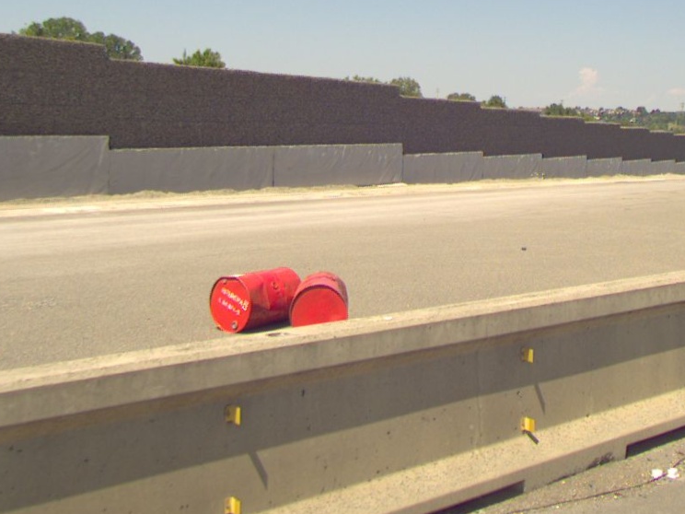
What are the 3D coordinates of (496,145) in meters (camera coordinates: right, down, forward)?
(10.03, -6.98, 58.43)

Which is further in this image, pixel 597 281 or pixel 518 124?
pixel 518 124

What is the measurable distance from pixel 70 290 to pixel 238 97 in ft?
85.5

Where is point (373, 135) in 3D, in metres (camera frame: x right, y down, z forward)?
(1.59, -5.90, 45.92)

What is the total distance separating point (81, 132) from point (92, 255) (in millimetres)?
16600

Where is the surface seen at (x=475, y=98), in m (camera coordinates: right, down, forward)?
(8.27, -9.47, 55.72)

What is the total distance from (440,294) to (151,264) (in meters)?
4.94

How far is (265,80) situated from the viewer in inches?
1514

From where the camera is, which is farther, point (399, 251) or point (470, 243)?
point (470, 243)

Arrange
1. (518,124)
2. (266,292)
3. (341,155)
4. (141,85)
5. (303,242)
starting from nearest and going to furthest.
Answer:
1. (266,292)
2. (303,242)
3. (141,85)
4. (341,155)
5. (518,124)

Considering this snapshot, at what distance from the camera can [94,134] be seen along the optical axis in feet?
102

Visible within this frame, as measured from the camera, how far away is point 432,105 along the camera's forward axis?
50743 millimetres

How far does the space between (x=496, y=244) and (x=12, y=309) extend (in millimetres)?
10319

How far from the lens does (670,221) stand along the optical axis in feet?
83.4

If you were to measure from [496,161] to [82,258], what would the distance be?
150 feet

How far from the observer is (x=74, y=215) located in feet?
76.7

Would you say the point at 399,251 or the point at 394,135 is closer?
the point at 399,251

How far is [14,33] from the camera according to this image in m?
28.4

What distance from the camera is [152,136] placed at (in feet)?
110

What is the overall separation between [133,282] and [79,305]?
173 cm

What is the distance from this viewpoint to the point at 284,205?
2807 centimetres

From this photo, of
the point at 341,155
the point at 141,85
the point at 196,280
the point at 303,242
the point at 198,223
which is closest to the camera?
the point at 196,280

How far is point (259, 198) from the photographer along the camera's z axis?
31.6 metres
